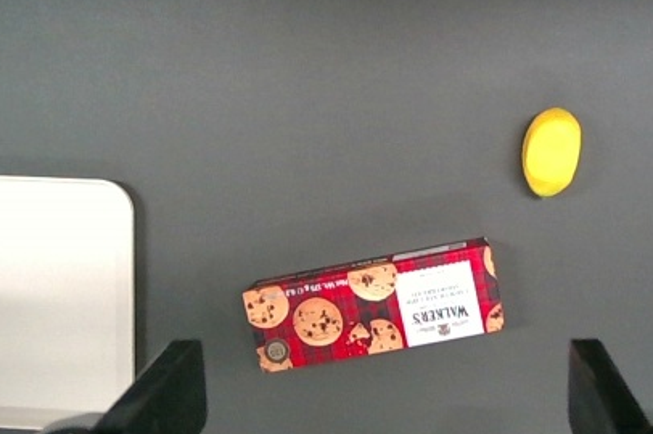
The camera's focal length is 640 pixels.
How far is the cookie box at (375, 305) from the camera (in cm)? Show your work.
Physical size: about 22.3 cm
Edge pixels: (253, 328), (495, 283)
Size in pixels = sqrt((495 - 253)^2 + (328 - 283)^2) = 246 px
Depth = focal length * physical size / size in pixels = 640 * 22.3 / 246 = 58.0 cm
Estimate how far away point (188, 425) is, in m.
0.135
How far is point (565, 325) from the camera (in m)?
0.617
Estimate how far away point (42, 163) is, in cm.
61.6
